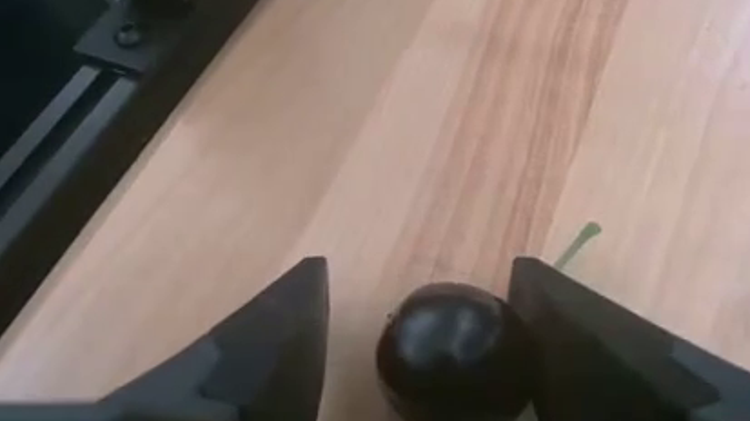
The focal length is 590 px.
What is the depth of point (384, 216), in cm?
11.9
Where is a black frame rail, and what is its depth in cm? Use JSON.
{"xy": [62, 111], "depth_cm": 12.9}
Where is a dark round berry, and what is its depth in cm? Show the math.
Pixel: (453, 363)
Opposite edges: (399, 304), (515, 420)
Apparent size = sqrt((515 - 399)^2 + (420 - 304)^2) = 164 px
Actual size ≈ 2.5 cm
Depth = focal length * actual size / apparent size = 590 * 2.5 / 164 = 9.0 cm
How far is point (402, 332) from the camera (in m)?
0.092
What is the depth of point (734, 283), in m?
0.105
